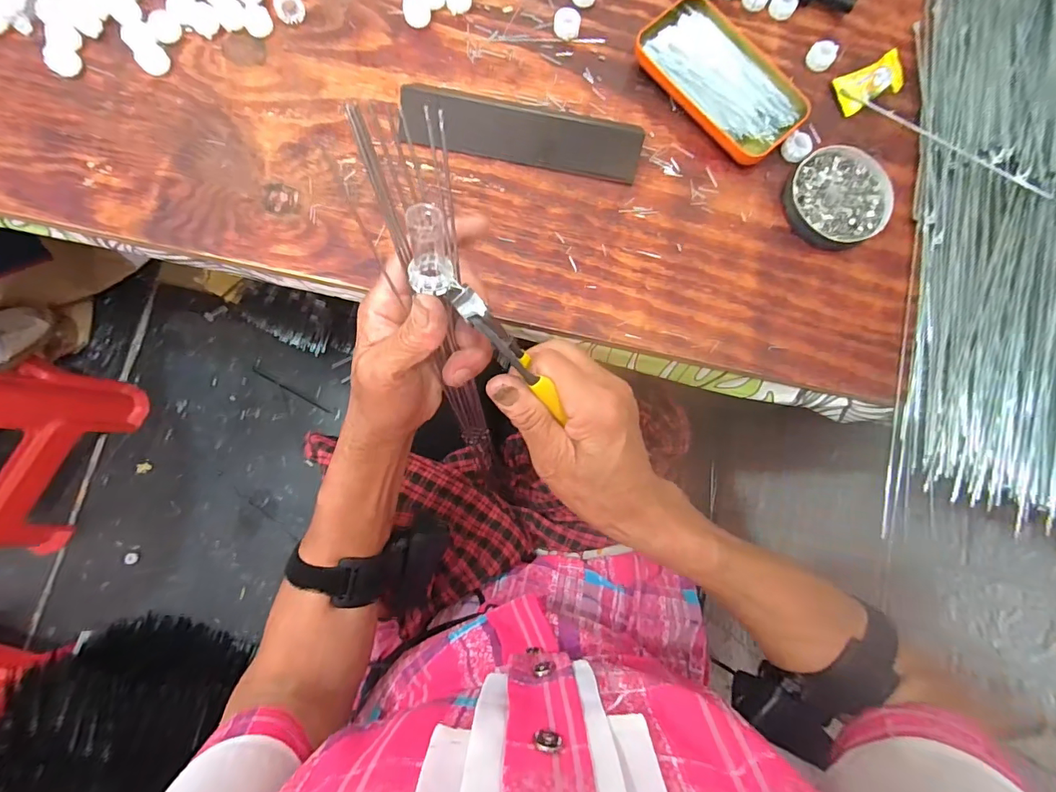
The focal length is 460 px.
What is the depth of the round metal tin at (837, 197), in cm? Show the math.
Edges: (780, 197), (894, 197)
Real span ≈ 9.4 cm
Span in the image = 894 - 780 = 114 px
Depth = focal length × real span / span in the image = 460 × 9.4 / 114 = 37.9 cm
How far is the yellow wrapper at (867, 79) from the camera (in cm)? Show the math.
Edges: (836, 100), (902, 67)
Real span ≈ 6.4 cm
Span in the image = √((902 - 836)² + (100 - 67)²) = 74 px
Depth = focal length × real span / span in the image = 460 × 6.4 / 74 = 39.8 cm
